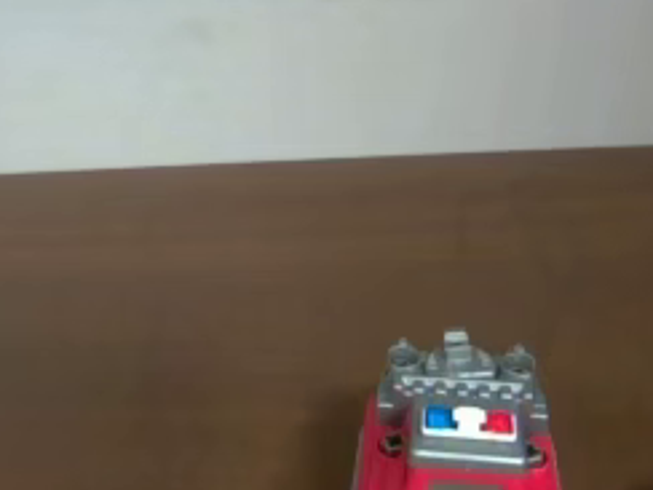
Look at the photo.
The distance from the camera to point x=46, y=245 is fifty-three centimetres.
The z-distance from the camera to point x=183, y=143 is sixty-three centimetres.
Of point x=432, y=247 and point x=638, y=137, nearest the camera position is point x=432, y=247.
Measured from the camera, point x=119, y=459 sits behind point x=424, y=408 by eleven centimetres.
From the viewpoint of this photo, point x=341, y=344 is forty-two centimetres away.
